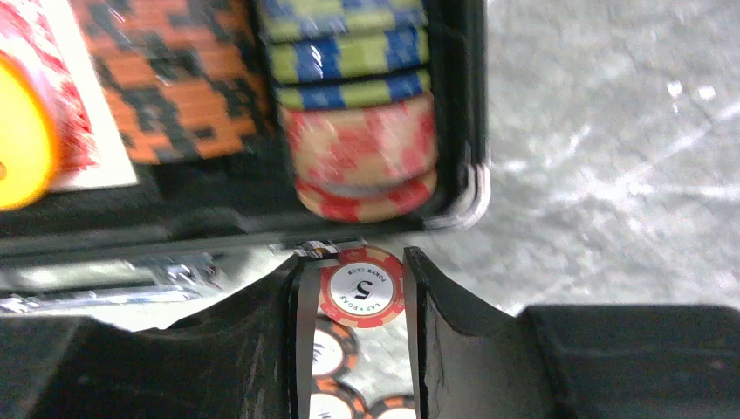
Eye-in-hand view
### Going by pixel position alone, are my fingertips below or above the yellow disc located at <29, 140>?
below

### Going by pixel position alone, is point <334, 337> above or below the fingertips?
below

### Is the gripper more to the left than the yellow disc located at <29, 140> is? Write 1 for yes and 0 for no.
0

